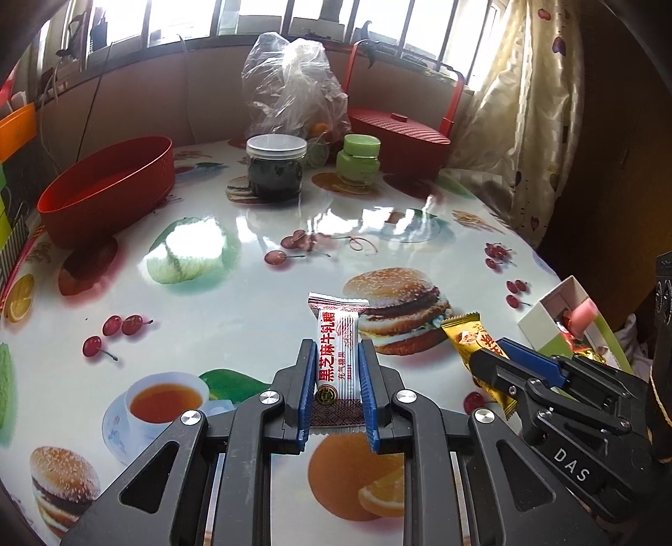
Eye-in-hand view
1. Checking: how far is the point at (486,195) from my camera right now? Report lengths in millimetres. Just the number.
579
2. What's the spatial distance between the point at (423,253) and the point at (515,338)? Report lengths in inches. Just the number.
5.1
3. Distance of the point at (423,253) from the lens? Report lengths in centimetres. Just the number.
25.6
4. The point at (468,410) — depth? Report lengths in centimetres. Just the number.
14.8
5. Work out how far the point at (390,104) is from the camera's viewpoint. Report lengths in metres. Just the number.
0.498
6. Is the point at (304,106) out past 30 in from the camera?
no
